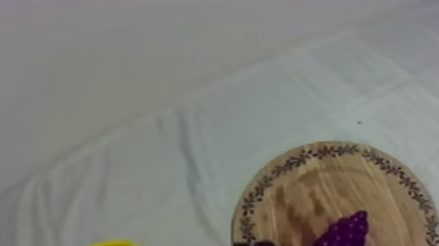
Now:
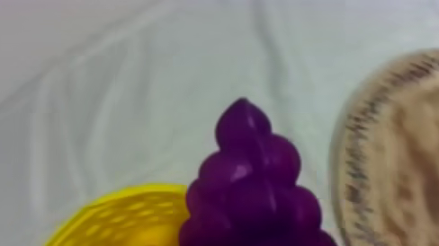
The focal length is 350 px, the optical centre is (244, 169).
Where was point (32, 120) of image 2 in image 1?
[19, 212]
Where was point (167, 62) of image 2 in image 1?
[119, 172]
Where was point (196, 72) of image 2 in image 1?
[139, 178]
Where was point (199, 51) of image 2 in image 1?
[140, 164]
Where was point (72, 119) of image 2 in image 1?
[50, 212]
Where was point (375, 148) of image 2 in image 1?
[262, 218]
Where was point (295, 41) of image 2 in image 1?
[206, 153]
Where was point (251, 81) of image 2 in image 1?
[176, 182]
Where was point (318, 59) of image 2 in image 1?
[221, 164]
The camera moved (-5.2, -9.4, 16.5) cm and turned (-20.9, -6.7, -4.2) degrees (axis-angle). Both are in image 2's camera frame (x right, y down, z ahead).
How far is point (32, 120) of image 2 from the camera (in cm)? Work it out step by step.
Same point in image 1: (19, 212)
Lens distortion: too large to triangulate
Depth by eye: about 47.4 cm
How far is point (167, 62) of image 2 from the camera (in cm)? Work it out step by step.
Same point in image 1: (119, 172)
Lens distortion: too large to triangulate
Depth by eye: about 44.9 cm
